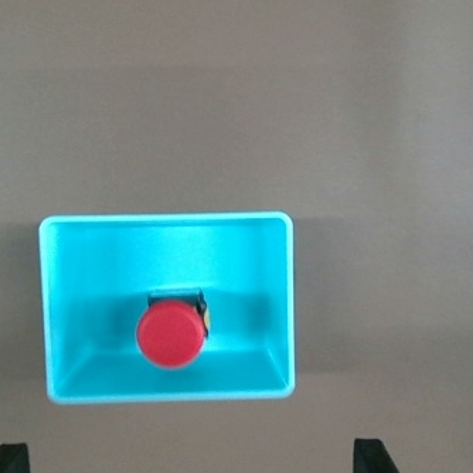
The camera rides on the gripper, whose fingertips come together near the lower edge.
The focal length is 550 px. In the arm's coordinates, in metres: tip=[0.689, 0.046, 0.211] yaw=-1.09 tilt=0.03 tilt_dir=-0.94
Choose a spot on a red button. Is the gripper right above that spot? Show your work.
Red button: pixel (170, 329)
Spot straight below the gripper: (205, 336)
Offset right in the image ≈ -0.019 m
Offset up in the image ≈ 0.005 m
Image right, in the arm's axes = (cos(yaw), sin(yaw)) = (cos(-1.09), sin(-1.09)) = (0.462, -0.887)
Image up, in the arm's axes = (-sin(yaw), cos(yaw)) = (0.887, 0.462)
Move = offset right * image right + offset up * image up = -0.019 * (0.462, -0.887) + 0.005 * (0.887, 0.462) = (-0.004, 0.019) m
Goal = tip + move = (0.689, 0.046) + (-0.004, 0.019) = (0.685, 0.065) m
Distance to move = sqrt((-0.004)^2 + 0.019^2) = 0.019 m
Lined up (within 0.02 m)? 0.019 < 0.02, so yes
